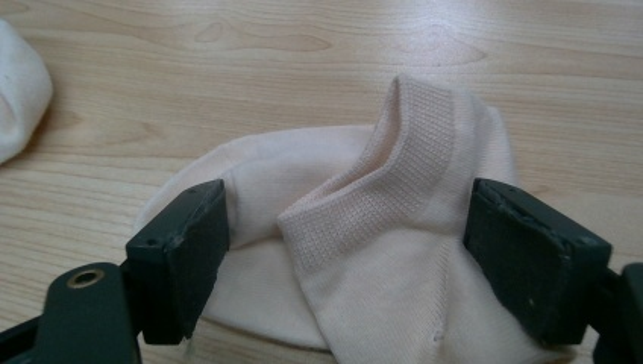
Of the surface at (47, 191) and the surface at (314, 150), the shallower in depth is the surface at (314, 150).
The surface at (460, 281) lies at roughly 83mm from the camera.
The estimated depth of the surface at (203, 55) from the camera is 151mm.
